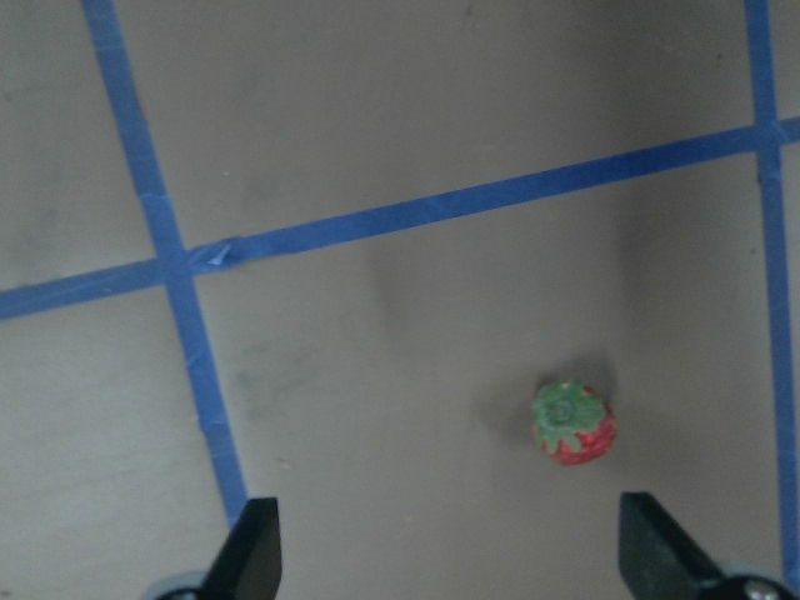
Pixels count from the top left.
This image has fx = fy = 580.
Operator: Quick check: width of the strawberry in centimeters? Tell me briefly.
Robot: The strawberry measures 2.9 cm across.
